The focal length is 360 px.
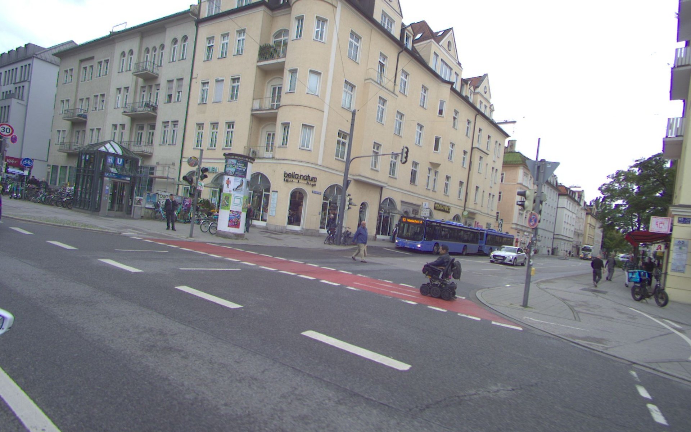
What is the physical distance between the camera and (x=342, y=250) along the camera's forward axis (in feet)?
71.6

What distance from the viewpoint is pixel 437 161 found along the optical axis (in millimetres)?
38416

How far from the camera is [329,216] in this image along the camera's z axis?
1125 inches

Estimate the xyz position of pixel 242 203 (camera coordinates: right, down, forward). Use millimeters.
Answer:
(-5363, -1106, 18146)

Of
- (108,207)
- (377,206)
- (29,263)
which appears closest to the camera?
(29,263)

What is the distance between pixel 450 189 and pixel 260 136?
23783 millimetres

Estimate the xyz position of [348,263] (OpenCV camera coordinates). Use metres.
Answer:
(0.08, 1.46, 14.19)

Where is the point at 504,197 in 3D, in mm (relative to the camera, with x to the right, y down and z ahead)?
(28243, -4962, 63686)

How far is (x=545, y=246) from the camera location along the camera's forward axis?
79.7 meters

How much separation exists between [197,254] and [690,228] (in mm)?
19172

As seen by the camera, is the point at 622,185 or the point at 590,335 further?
the point at 622,185

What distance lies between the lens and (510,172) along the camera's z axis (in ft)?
208

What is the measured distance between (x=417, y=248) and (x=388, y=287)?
19102mm

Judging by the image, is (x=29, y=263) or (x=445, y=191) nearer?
(x=29, y=263)

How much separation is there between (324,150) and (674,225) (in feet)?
66.0

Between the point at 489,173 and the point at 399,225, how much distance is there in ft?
89.8

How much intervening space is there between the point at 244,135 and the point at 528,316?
25591mm

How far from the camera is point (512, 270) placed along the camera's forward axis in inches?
888

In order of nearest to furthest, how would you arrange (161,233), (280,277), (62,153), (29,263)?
(29,263), (280,277), (161,233), (62,153)

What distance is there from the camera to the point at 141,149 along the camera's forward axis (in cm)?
3707

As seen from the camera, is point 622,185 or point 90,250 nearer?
point 90,250

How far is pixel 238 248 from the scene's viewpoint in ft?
46.3

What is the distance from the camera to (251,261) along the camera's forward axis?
1103 cm
